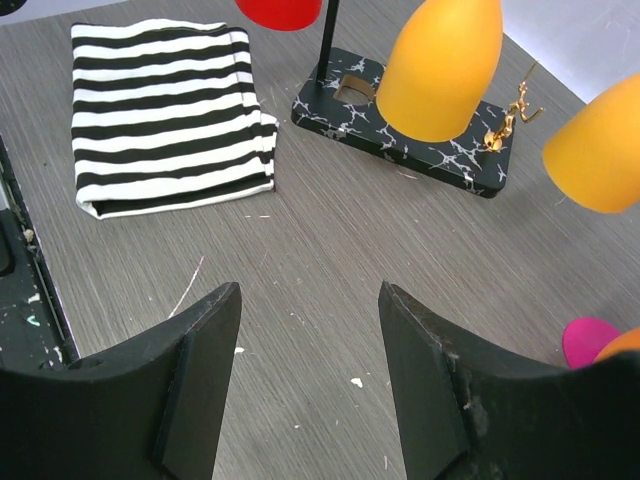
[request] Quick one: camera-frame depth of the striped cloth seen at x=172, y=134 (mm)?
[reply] Close to 431 millimeters.
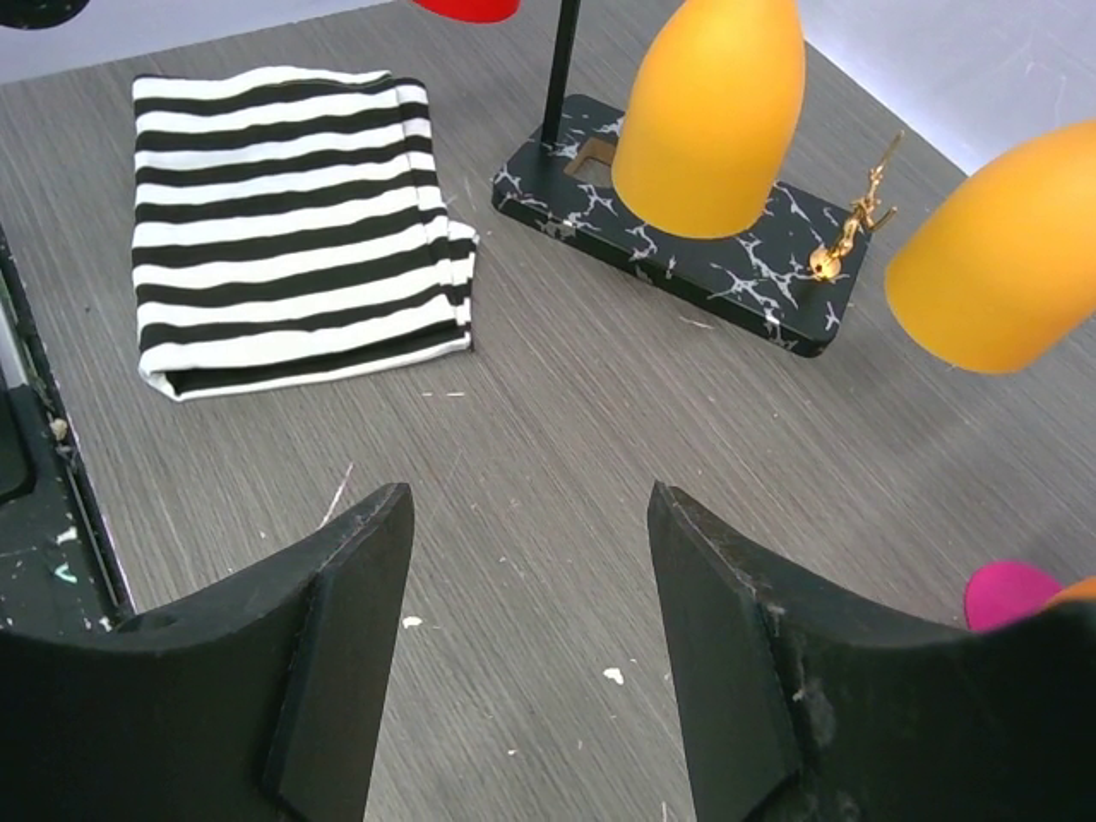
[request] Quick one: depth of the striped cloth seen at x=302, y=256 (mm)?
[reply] Close to 441 millimeters.
